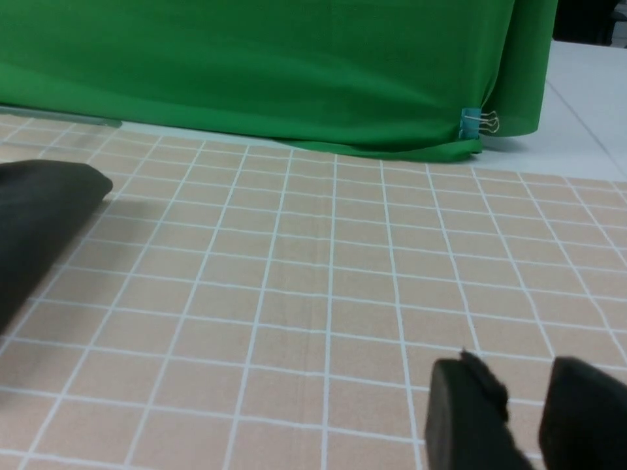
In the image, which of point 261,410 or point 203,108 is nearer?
point 261,410

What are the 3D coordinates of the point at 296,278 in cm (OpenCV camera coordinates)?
(-1.1, 2.9, 38.9)

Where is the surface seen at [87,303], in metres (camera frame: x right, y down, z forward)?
(-0.139, 0.042, 0.361)

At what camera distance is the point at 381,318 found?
356 millimetres

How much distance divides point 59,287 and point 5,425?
110 millimetres

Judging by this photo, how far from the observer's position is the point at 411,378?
31.4 centimetres

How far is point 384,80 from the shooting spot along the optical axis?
567mm

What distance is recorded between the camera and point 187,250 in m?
0.415

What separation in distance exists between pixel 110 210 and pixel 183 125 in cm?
17.5

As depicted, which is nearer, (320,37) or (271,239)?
(271,239)

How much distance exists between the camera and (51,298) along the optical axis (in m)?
0.361

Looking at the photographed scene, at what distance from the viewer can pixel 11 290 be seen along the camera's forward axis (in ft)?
1.076

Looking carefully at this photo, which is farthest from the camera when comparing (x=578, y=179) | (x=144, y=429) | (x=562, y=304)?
(x=578, y=179)

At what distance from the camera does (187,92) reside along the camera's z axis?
0.594 metres

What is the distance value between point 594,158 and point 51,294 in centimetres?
46.9

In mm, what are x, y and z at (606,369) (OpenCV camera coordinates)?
(156, 72, 323)

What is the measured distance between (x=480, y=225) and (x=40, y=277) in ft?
1.009

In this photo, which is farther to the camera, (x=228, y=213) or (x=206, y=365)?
(x=228, y=213)

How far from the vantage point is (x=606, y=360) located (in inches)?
12.98

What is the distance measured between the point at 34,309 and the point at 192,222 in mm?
135

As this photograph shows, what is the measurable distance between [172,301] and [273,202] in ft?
0.460

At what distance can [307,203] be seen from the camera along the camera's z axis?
47.8cm

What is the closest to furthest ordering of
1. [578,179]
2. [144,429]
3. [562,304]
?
[144,429], [562,304], [578,179]
